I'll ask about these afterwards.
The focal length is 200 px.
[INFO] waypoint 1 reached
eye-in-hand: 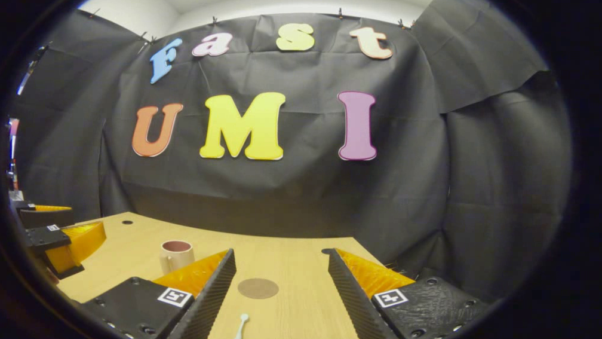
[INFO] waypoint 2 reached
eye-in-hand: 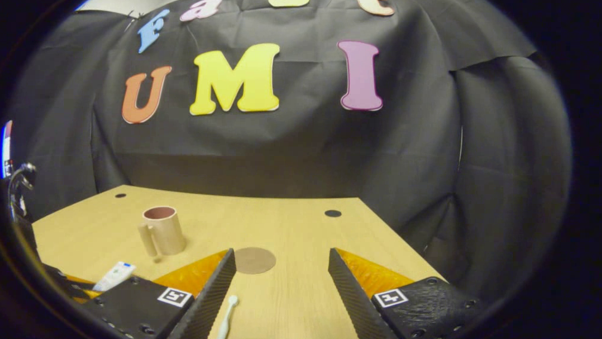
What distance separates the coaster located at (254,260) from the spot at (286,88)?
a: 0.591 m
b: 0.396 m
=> a
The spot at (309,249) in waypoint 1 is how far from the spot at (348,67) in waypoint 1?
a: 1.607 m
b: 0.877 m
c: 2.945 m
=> b
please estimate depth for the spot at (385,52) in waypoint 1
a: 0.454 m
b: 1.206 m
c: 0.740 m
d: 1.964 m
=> c
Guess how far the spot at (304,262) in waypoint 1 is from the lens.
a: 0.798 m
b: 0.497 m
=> b
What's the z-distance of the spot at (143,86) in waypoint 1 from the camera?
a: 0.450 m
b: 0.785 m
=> b
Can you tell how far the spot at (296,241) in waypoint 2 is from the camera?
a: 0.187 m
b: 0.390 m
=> b
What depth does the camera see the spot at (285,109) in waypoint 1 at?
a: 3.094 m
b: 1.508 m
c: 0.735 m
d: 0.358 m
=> c
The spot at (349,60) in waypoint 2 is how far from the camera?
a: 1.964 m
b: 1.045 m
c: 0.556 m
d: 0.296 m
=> c
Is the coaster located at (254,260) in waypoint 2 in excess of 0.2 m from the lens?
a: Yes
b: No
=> a
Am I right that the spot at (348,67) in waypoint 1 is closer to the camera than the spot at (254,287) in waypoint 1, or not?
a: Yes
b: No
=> b
